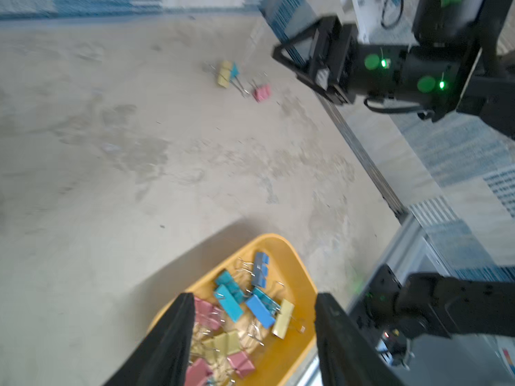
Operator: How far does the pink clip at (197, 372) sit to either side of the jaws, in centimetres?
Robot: 7.8 cm left
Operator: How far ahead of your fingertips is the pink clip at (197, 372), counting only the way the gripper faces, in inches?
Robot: 3.9 in
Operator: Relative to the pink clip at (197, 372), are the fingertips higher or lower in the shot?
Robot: higher
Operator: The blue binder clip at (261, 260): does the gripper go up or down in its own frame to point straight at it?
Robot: down
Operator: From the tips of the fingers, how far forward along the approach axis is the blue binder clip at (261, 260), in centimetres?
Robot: 23.0 cm
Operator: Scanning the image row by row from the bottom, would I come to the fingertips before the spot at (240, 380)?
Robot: no
